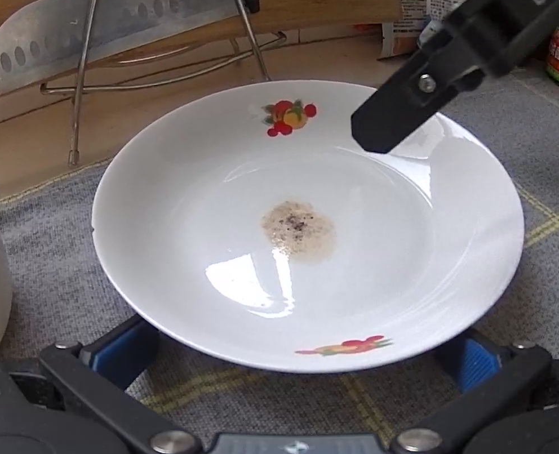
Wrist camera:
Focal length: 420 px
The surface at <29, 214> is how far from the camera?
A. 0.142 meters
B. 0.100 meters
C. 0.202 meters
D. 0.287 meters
C. 0.202 meters
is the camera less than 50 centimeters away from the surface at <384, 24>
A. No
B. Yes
B. Yes
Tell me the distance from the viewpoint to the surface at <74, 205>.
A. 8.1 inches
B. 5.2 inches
A. 8.1 inches
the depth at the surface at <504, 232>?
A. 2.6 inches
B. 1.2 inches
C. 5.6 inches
C. 5.6 inches
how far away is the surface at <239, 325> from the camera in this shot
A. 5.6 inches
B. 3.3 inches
A. 5.6 inches
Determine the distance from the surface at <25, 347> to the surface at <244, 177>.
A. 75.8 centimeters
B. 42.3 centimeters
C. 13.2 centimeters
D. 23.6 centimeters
C. 13.2 centimeters
